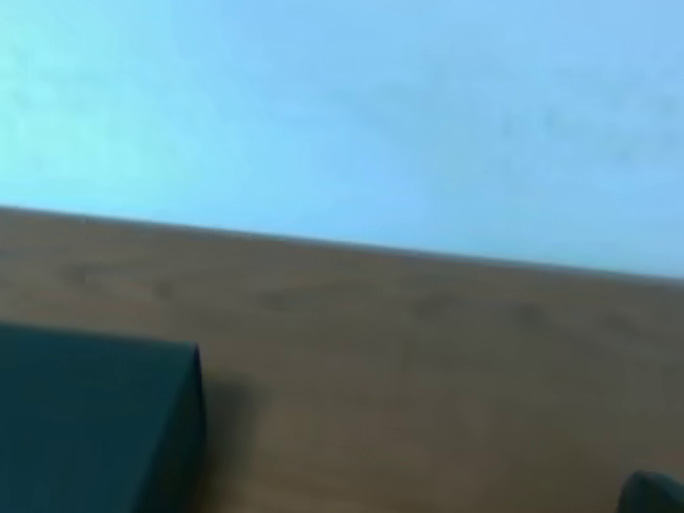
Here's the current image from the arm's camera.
I need the actual distance from point (x=620, y=441) to point (x=412, y=497), not the on-screen one. (in cm) Round it. Spell it out. Sixteen centimetres
How much distance separates the camera from point (x=308, y=146) in cm? Round it. Spell it out. Sixty-six centimetres
Give the depth of point (x=620, y=441) relative to the camera. (in cm) Round it. Spell it out. Forty-nine centimetres
Give me the range from the camera to point (x=412, y=497). (in cm) Round it. Spell it out. Forty-four centimetres
Which is further into the scene, point (x=391, y=293) or point (x=389, y=505)? Point (x=391, y=293)
Range to point (x=194, y=150) in cm? Round it. Spell it out. Sixty-eight centimetres
How far into the scene is point (x=314, y=13), counting from the camera in cm? Round it. Spell it out. Sixty centimetres
